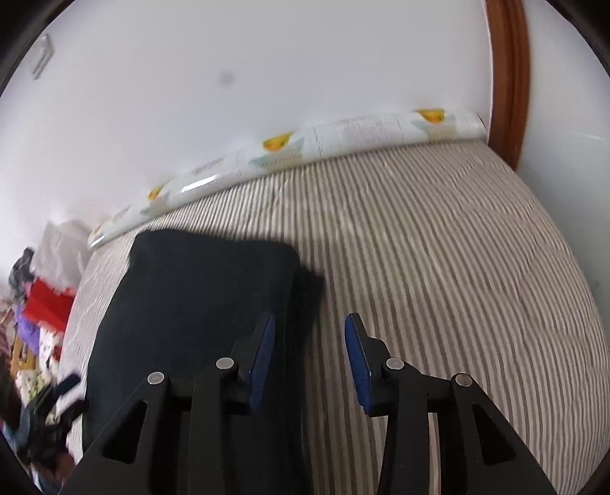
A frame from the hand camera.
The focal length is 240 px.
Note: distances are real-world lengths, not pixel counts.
Find the distance between the spot at (x=435, y=101) and the spot at (x=282, y=150). No need to be exact. 281 mm
From where this photo was taken, how far away is the spot at (x=159, y=206)? No need to be exact. 366 mm
How far do you reckon the spot at (x=389, y=390) is from the spot at (x=354, y=222)? No need to be exact. 203 mm
The spot at (x=435, y=101) further away than the spot at (x=223, y=387)? (yes/no) Yes
